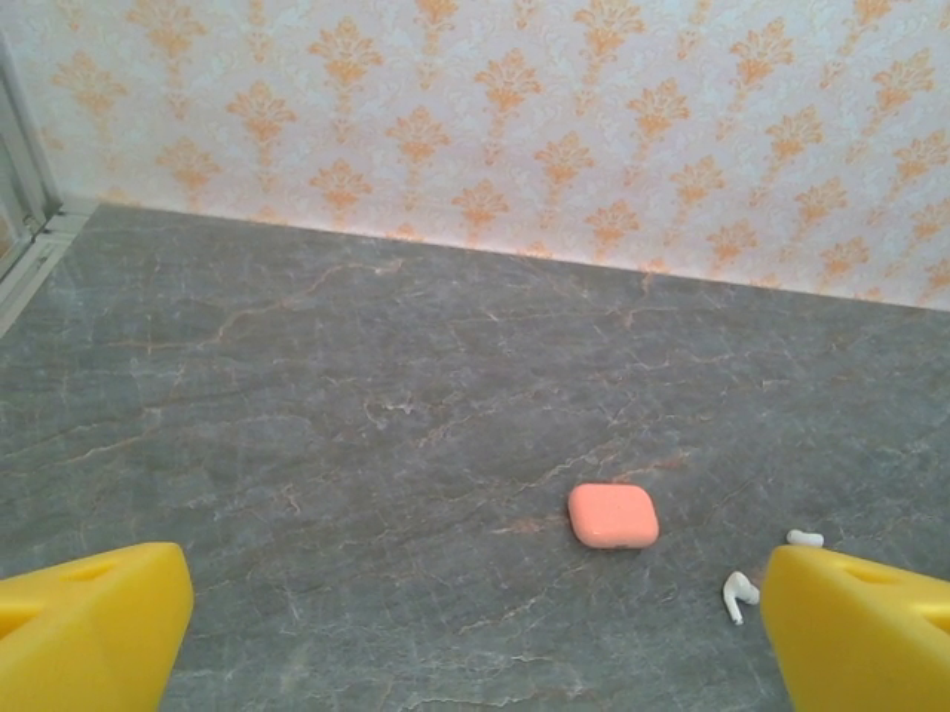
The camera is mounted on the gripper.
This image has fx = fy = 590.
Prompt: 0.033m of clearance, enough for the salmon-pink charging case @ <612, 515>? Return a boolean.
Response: False

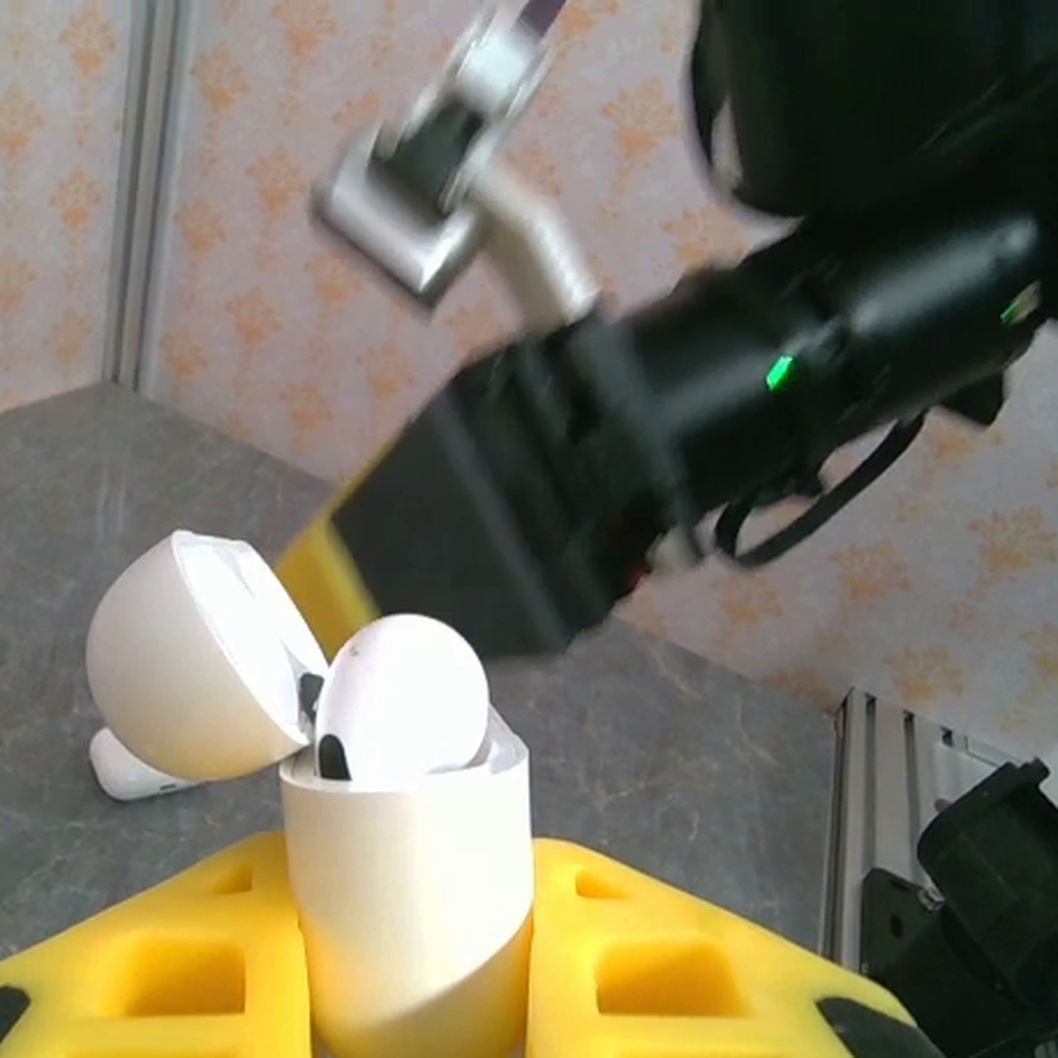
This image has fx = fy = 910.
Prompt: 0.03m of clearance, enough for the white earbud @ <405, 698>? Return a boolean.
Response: True

